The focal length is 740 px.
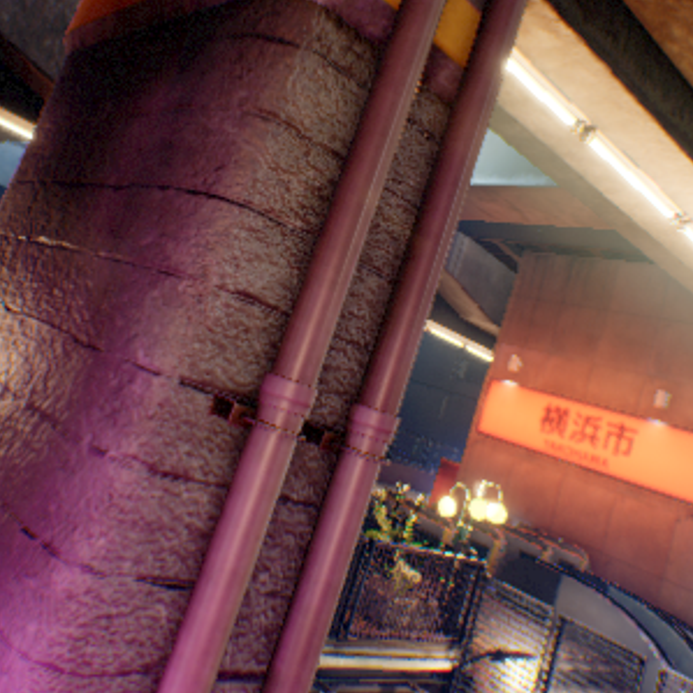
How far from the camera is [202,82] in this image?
3455mm

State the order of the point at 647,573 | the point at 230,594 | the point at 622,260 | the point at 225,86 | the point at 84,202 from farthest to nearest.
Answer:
the point at 622,260 > the point at 647,573 > the point at 84,202 > the point at 225,86 > the point at 230,594

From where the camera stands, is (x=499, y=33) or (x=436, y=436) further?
(x=436, y=436)

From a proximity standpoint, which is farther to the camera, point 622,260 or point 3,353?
point 622,260

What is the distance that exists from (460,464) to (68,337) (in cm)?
2010

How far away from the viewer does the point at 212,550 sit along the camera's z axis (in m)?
3.09

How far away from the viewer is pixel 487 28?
141 inches

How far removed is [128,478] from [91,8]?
140 inches

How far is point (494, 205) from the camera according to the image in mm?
15858

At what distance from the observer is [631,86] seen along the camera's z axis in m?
6.59

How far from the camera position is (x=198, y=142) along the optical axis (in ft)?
10.9

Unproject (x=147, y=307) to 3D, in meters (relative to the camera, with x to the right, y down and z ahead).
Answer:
(-0.87, -0.19, 3.22)

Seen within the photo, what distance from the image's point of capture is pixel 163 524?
3.23m

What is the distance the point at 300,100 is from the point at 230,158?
16.8 inches

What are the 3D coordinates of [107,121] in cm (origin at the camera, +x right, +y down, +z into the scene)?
(-141, -133, 416)

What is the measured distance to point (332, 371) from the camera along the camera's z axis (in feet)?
12.2

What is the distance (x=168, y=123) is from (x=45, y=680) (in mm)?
2448

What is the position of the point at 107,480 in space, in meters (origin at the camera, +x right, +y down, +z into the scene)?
(-0.98, 0.52, 3.12)

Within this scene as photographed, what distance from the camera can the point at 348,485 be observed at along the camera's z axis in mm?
3447

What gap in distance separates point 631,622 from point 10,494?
13.2 metres

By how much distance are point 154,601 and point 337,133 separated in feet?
7.23

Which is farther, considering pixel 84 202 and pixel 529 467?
pixel 529 467

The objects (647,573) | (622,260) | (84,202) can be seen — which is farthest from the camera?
(622,260)
